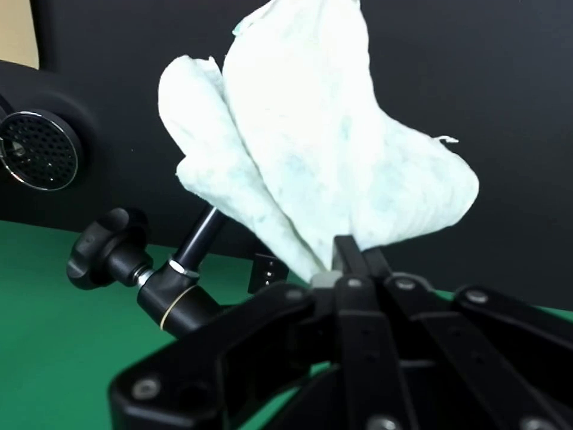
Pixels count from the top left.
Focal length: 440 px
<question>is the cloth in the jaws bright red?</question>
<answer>No, the cloth is whitish with a pale blue-green tint.</answer>
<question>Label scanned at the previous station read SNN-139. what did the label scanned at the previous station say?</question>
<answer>The label read SNN-139.</answer>
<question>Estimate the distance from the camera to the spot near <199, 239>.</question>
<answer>31.9 centimetres</answer>
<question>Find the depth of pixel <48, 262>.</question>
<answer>84.2 centimetres</answer>
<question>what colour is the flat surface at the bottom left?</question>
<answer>Green</answer>
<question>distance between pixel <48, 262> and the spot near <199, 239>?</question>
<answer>66.3 centimetres</answer>
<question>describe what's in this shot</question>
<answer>A black gripper holds a pale, whitish cloth in front of a dark panel, with a green surface below, a black knob and rod clamp to the left, and a round perforated black object with a shiny rim at the left edge.</answer>
